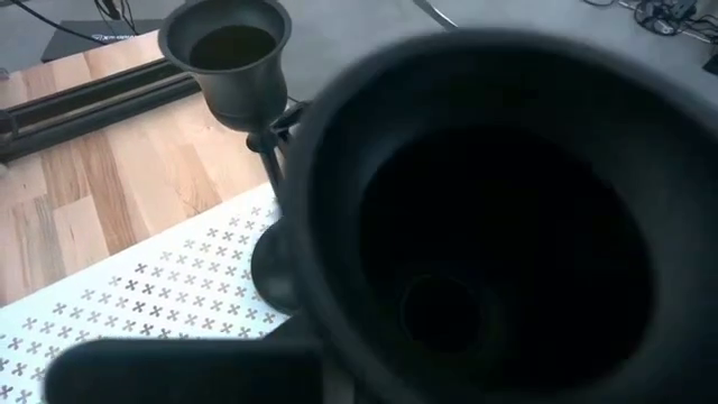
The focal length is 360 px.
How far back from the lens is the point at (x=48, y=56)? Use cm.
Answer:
150.7 centimeters.
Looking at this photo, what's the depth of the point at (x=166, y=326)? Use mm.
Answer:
214 millimeters.
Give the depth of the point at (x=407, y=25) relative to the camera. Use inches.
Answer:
82.8 inches.
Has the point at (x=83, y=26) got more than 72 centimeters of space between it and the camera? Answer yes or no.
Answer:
Yes.
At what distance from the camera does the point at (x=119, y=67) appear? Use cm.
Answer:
55.4 centimeters.
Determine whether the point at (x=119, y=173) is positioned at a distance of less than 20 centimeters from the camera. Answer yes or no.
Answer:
No.
